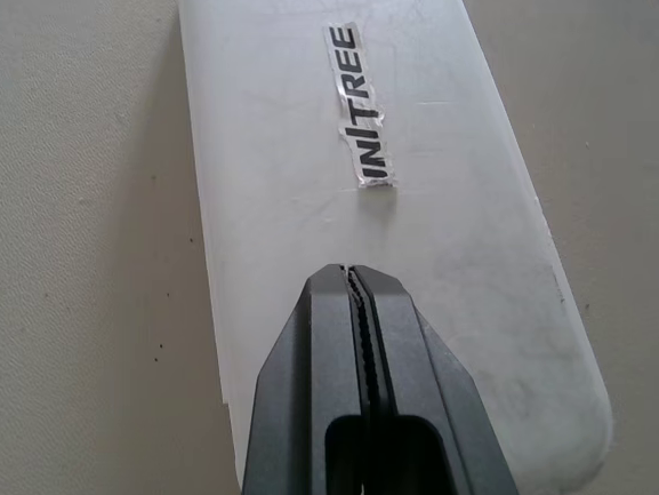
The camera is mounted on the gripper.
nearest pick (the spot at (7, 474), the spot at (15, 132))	the spot at (7, 474)
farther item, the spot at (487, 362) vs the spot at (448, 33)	the spot at (448, 33)
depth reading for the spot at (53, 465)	11.5 cm
